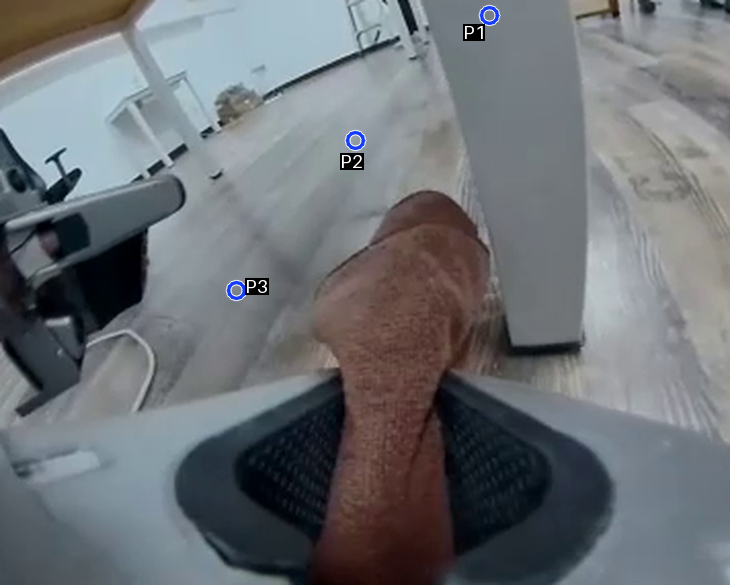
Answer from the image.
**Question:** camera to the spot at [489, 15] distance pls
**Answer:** It's roughly 6.8 centimetres from the lens.

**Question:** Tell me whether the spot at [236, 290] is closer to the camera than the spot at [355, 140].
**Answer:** yes

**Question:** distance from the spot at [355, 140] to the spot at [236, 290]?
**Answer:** It comes to 51.2 centimetres.

